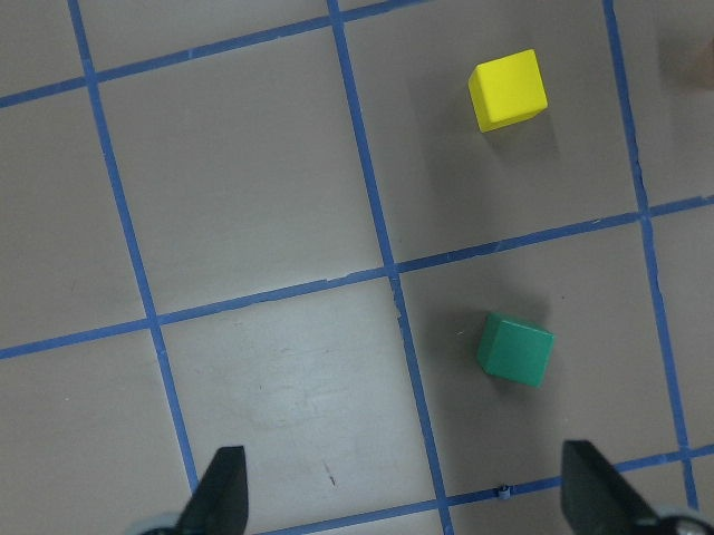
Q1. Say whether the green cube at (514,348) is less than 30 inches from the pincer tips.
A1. yep

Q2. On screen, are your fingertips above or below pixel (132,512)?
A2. above

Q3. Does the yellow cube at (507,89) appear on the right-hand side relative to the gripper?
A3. yep

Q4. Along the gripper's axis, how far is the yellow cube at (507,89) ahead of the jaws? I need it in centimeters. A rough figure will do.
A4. 29 centimeters

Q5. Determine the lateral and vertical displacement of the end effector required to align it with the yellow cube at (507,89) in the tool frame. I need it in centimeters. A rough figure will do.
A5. right 11 centimeters and up 18 centimeters

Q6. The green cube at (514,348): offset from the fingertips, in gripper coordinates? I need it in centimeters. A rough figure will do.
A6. right 12 centimeters, down 4 centimeters and forward 29 centimeters

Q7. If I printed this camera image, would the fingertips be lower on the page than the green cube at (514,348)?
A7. yep

